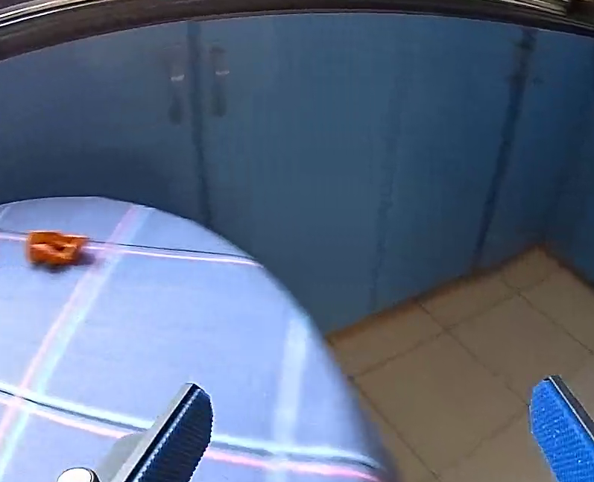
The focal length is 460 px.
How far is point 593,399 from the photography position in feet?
2.940

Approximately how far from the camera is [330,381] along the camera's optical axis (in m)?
0.262

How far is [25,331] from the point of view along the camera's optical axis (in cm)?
29.1

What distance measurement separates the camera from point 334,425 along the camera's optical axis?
9.32 inches

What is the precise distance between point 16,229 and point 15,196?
197 mm

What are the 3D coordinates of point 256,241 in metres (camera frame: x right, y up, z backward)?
(-0.073, -0.001, -0.810)

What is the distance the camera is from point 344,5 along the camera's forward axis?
0.648 meters

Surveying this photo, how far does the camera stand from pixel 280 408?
9.72 inches

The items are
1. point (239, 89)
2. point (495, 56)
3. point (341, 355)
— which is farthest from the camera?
point (341, 355)

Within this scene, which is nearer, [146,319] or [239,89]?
[146,319]

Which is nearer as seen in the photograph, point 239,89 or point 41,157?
point 41,157

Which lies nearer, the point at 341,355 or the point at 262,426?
the point at 262,426

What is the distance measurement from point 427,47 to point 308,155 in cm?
29.6

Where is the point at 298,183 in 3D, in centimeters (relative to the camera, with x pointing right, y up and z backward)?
(0.2, 9.9, -79.0)

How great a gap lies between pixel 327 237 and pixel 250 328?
23.75 inches

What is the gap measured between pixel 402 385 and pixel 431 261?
0.328 m

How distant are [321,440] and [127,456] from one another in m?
0.166

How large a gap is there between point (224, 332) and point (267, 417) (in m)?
0.072

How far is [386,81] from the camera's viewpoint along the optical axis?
0.757 metres

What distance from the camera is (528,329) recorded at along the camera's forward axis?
3.628ft

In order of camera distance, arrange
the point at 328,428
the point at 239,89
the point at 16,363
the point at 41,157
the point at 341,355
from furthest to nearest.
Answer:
1. the point at 341,355
2. the point at 239,89
3. the point at 41,157
4. the point at 16,363
5. the point at 328,428

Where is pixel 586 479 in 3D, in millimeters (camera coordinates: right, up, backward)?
(58, -49, -71)

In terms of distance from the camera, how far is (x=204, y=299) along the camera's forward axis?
32.1 centimetres
